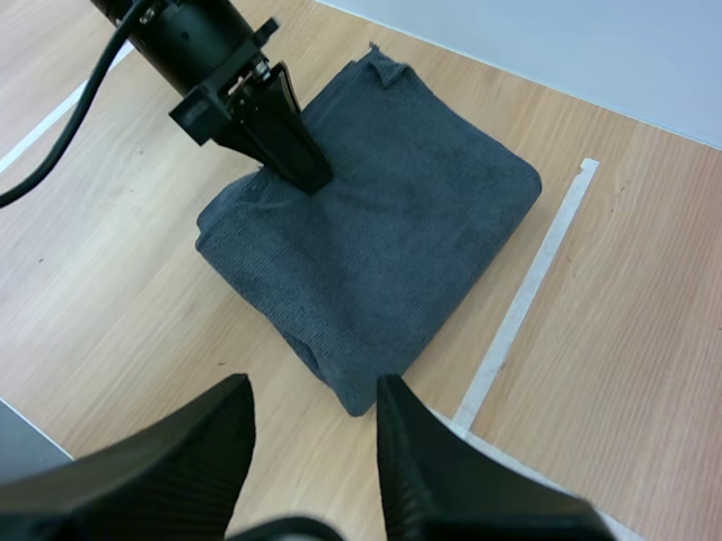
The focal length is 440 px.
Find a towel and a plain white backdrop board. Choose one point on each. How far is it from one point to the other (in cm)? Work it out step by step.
Towel: pixel (359, 267), depth ≈ 28.9 cm
Plain white backdrop board: pixel (643, 59), depth ≈ 32.3 cm
Gap in the image plane ≈ 26.3 cm
Depth gap = 32.3 − 28.9 = 3.4 cm
Distance = √(gap in the image plane² + depth gap²) = √(26.3² + 3.4²) = 26.5 cm
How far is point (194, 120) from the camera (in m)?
0.195
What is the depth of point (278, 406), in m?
0.291
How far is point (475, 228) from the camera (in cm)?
29.8
